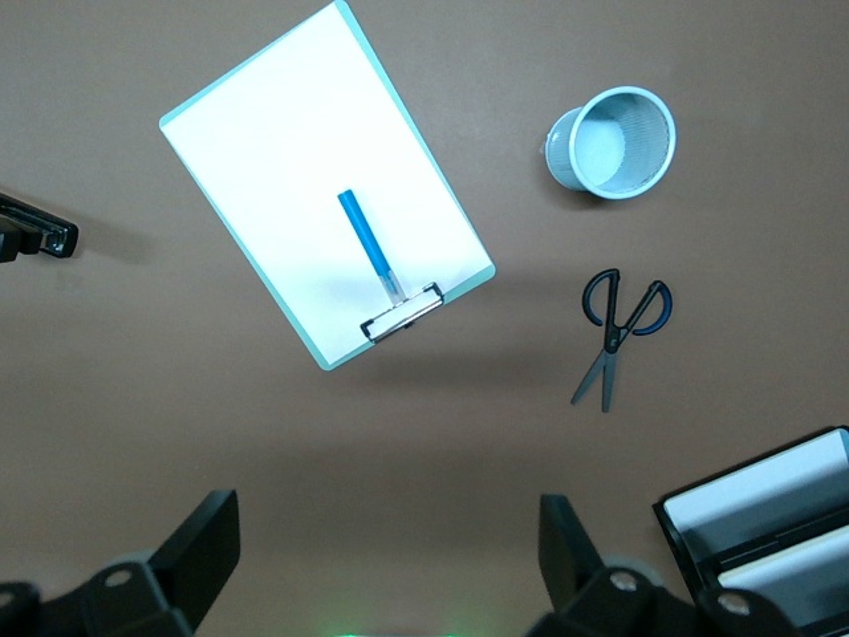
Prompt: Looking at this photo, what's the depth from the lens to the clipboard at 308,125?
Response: 51 cm

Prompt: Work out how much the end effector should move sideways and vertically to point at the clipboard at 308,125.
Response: 11 cm to the left, then 21 cm up

